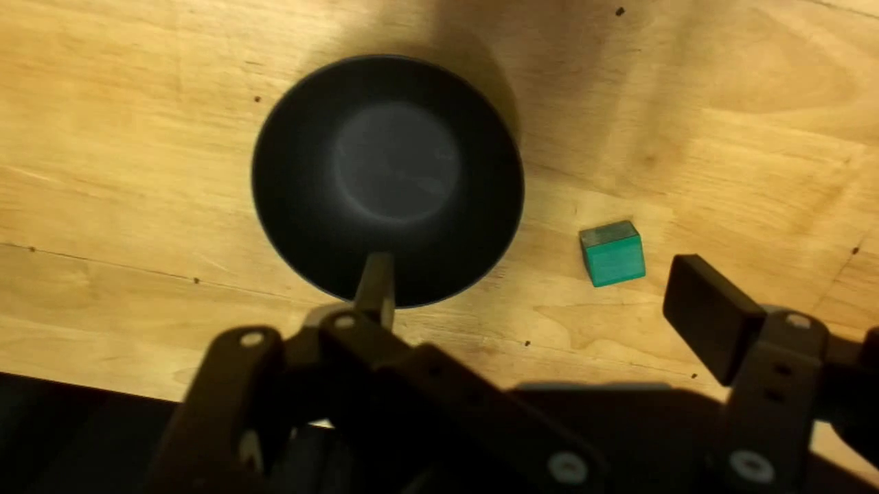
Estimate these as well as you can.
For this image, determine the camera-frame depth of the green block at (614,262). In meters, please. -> The depth is 0.396 meters.
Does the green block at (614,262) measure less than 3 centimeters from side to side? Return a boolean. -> false
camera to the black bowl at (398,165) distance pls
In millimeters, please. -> Depth: 380 millimeters.
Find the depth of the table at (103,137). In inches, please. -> It's about 15.0 inches away.
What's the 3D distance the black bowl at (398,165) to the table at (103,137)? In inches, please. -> Straight line: 8.8 inches.
